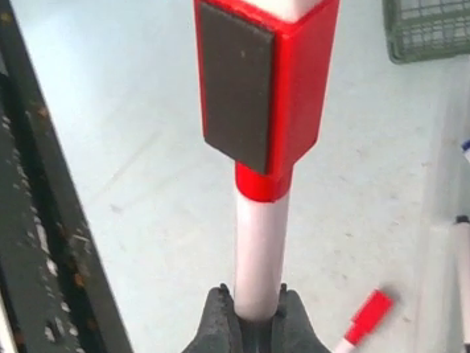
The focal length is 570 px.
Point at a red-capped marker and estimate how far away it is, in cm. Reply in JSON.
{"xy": [267, 0], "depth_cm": 5.9}
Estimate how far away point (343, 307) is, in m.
0.342
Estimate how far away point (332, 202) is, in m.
0.355
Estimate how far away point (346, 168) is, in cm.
35.6
